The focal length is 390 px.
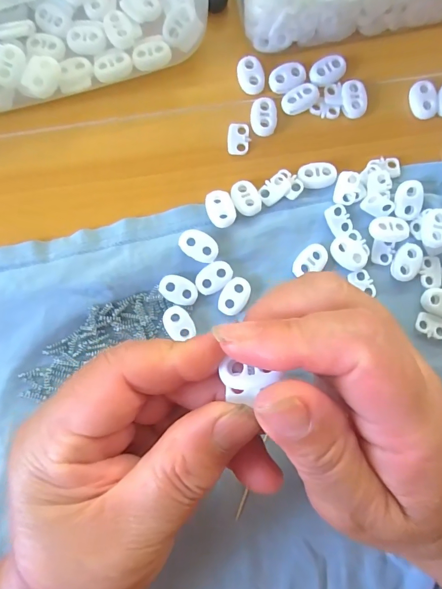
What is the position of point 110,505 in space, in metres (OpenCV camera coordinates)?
(-0.034, 0.065, 0.120)

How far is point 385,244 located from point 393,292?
2.9 cm

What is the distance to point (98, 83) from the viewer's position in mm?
224

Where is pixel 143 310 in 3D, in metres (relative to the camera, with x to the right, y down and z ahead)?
(-0.044, 0.009, 0.223)

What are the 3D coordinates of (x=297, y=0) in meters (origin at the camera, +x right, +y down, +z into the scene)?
(0.038, -0.144, 0.191)

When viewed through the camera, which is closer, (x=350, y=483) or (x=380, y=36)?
(x=350, y=483)

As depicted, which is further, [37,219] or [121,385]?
[37,219]

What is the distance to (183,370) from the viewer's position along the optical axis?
0.404ft

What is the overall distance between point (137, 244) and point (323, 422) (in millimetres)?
149

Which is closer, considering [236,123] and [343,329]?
[343,329]

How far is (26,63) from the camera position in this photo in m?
0.215

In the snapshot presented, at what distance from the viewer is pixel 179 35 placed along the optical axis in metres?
0.219

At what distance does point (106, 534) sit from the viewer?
11.9 cm

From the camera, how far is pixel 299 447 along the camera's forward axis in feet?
0.377

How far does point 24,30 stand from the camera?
0.220 m

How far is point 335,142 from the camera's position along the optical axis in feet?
0.762

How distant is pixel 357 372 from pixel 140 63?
0.681 ft

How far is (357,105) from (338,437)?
0.197 metres

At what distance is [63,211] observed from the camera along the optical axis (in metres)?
0.233

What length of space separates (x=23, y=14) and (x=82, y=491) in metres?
0.251

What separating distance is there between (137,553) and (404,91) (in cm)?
27.0
